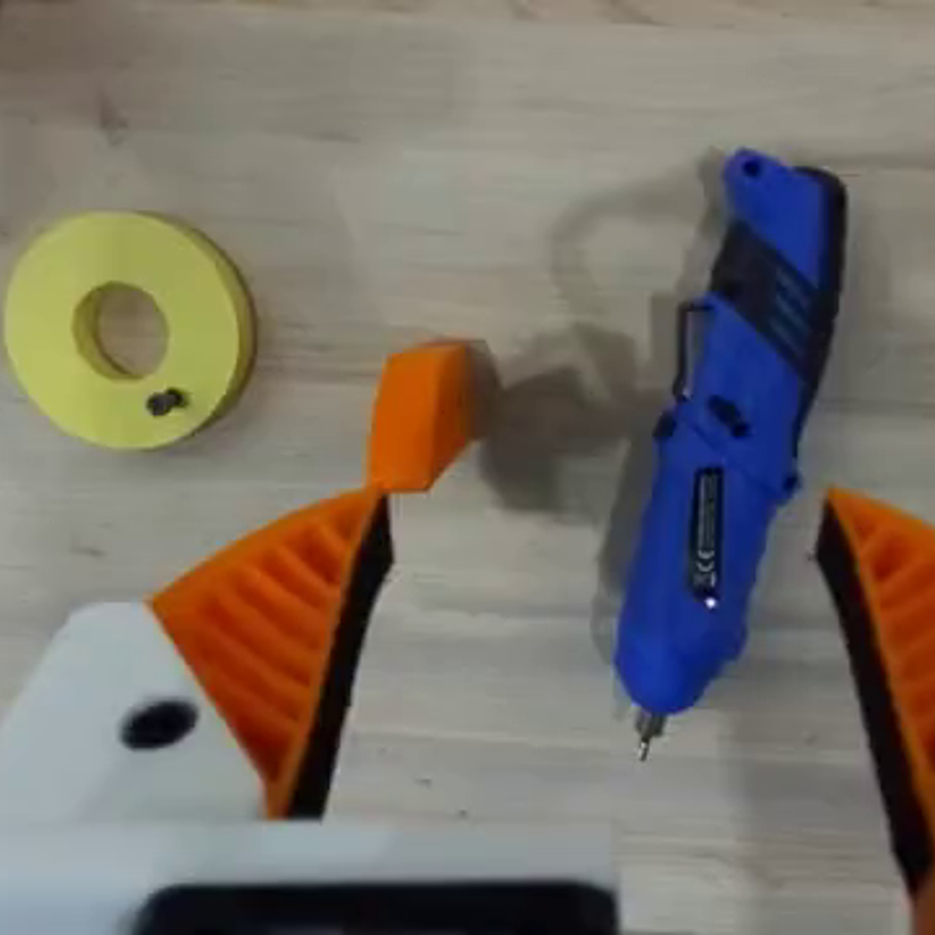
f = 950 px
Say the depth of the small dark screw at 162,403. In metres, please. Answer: I'd say 0.354 metres.
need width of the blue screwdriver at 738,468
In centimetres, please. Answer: I'd say 5.1 centimetres.
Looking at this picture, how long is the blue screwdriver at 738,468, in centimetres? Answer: around 20.1 centimetres
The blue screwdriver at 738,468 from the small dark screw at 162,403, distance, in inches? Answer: Roughly 8.4 inches.
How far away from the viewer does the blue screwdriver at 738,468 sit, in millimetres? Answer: About 332 millimetres.
